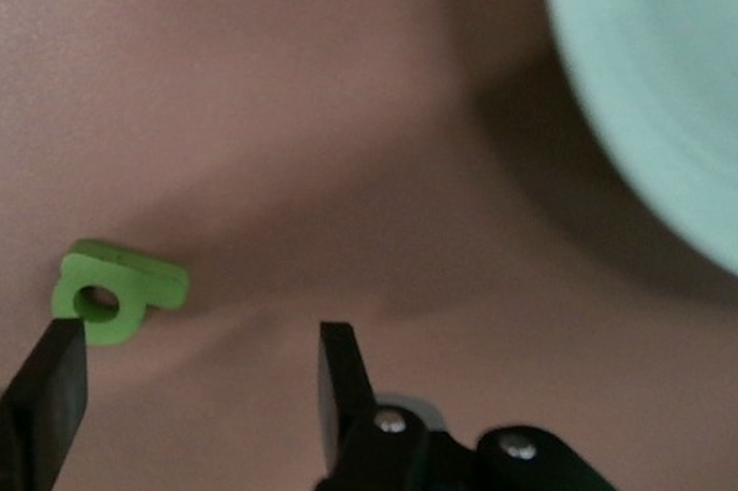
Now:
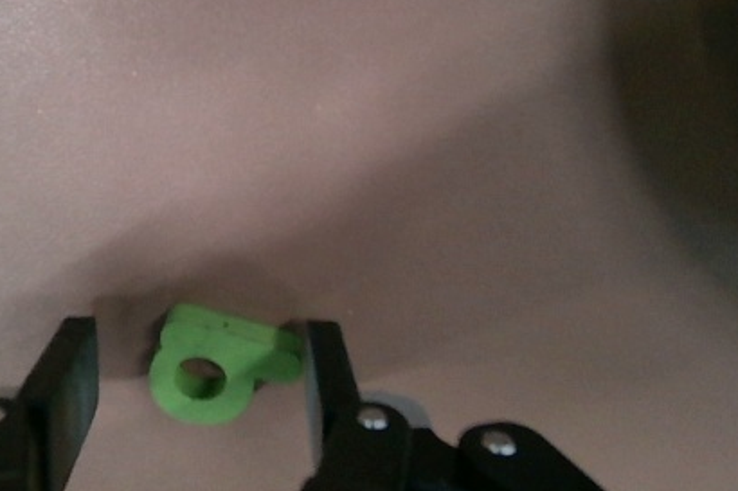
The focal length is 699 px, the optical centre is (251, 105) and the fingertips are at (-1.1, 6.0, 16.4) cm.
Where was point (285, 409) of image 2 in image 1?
[175, 333]
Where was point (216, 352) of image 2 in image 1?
[110, 281]
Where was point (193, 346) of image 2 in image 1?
[90, 275]
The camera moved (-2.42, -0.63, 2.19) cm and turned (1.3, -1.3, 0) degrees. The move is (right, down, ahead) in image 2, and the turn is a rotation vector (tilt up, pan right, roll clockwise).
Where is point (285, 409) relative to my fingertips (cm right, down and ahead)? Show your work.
In image 1: (175, 333)
Lens distortion: small
With the camera's turn undone = (175, 333) rotated by (-1.3, 1.3, 0) degrees = (190, 350)
Disparity in x = 190 - 285 = -95 px
Pixels from centre = 190 - 251 = -61 px
Depth = (focal length * move right - pixels from centre * move ahead) / disparity = (699 * (-2.42) - (-61) * 2.19) / (-95) = (-1691.58 - (-133.59)) / (-95) = -1557.99 / (-95) = 16.4 cm
Right of the camera = (x - centre x) * depth / focal length = (285 - 251) * 16.4 / 699 = 0.8 cm
Down from the camera = (y - centre y) * depth / focal length = (409 - 105) * 16.4 / 699 = 7.1 cm
Offset = (right, down, depth) - fingertips = (0.8, 7.1, 16.4) - (-1.1, 6.0, 16.4) = (1.9, 1.1, 0.0) cm
Between the fingers? maybe
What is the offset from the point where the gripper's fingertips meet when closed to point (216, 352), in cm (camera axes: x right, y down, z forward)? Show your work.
In image 1: (110, 281)
Lens distortion: small
With the camera's turn undone = (110, 281) rotated by (-1.3, 1.3, 0) degrees = (126, 297)
Disparity in x = 126 - 216 = -90 px
Pixels from centre = 126 - 251 = -125 px
Depth = (focal length * move right - pixels from centre * move ahead) / disparity = (699 * (-2.42) - (-125) * 2.19) / (-90) = (-1691.58 - (-273.75)) / (-90) = -1417.83 / (-90) = 15.8 cm
Right of the camera = (x - centre x) * depth / focal length = (216 - 251) * 15.8 / 699 = -0.8 cm
Down from the camera = (y - centre y) * depth / focal length = (352 - 105) * 15.8 / 699 = 5.6 cm
Offset = (right, down, depth) - fingertips = (-0.8, 5.6, 15.8) - (-1.1, 6.0, 16.4) = (0.3, -0.4, -0.6) cm
Between the fingers? yes
